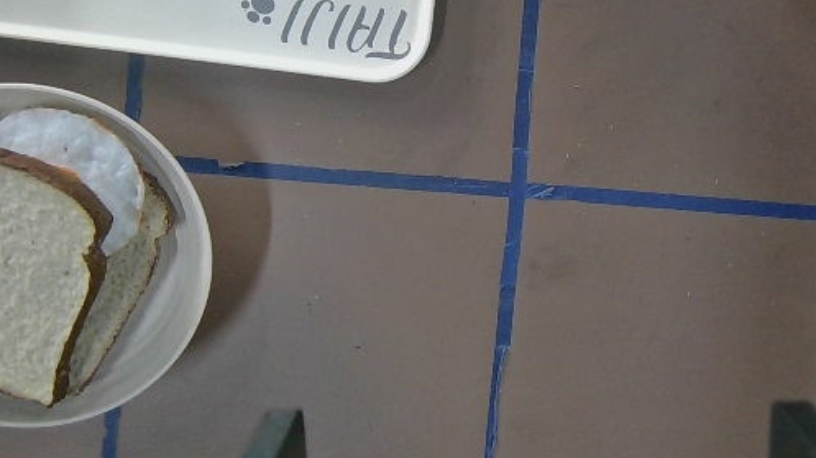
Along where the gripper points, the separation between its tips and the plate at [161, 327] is 30 cm.
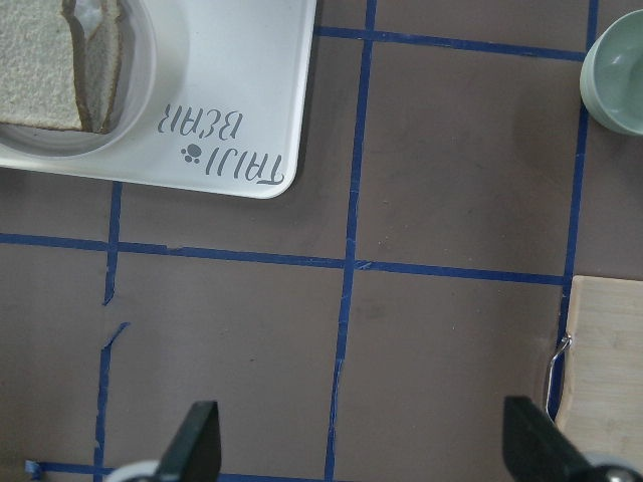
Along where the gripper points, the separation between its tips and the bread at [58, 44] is 27 cm.
